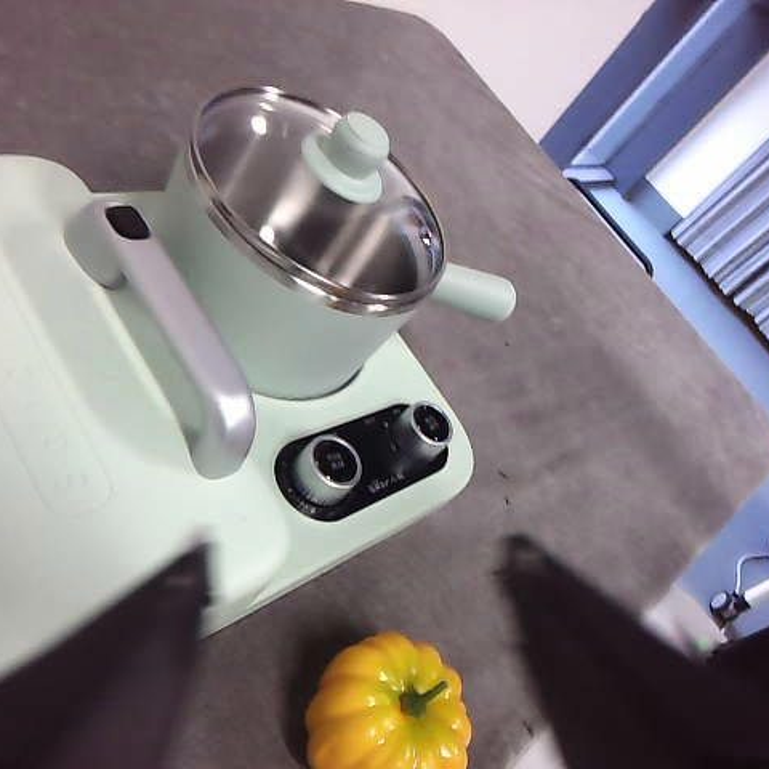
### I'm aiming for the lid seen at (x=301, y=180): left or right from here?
Left, I think.

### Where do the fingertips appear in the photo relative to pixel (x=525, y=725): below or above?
In the photo, the fingertips are above pixel (x=525, y=725).

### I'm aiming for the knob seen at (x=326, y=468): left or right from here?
Left, I think.

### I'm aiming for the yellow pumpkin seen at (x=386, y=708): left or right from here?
Right, I think.

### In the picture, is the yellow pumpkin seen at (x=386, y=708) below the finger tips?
Yes.

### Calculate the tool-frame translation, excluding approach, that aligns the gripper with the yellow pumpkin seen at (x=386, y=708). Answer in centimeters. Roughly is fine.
It's 1 centimeter right and 19 centimeters down.

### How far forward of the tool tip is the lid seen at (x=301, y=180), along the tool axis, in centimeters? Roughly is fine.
Looks like 28 centimeters.

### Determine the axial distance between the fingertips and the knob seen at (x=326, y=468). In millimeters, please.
About 232 millimeters, forward only.

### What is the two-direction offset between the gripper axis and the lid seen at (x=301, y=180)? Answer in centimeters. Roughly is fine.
Go 3 centimeters left and 4 centimeters up.

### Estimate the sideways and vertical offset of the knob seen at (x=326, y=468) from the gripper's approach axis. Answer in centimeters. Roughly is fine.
Go 2 centimeters left and 10 centimeters down.

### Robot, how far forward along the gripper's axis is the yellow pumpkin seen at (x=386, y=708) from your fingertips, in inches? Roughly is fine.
Estimated 6 inches.

